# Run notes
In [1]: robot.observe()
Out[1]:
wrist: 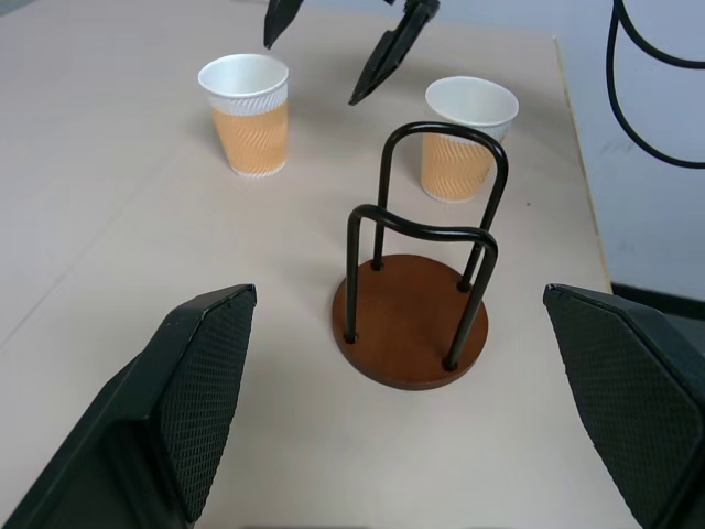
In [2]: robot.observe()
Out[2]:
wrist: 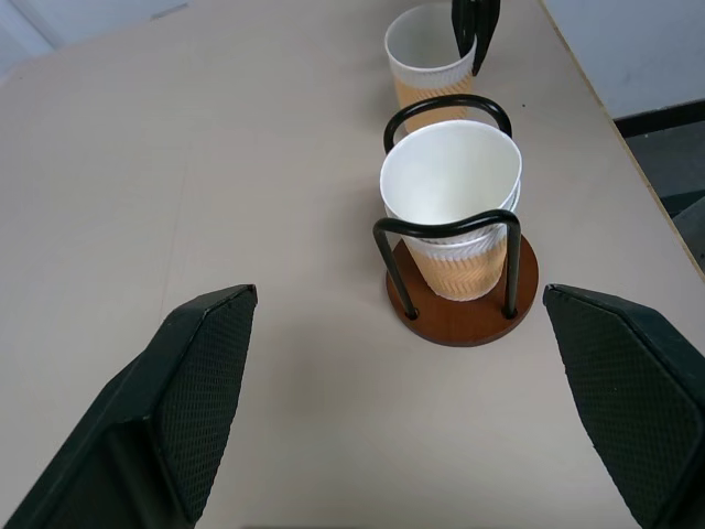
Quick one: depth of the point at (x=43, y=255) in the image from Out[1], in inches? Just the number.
12.9

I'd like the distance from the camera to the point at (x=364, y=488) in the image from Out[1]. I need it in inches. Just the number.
9.0

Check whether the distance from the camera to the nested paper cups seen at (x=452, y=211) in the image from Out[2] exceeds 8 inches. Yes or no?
yes

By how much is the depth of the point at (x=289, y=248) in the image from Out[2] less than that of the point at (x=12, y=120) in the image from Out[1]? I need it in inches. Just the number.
3.3

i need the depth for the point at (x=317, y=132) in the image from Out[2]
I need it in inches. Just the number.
16.3

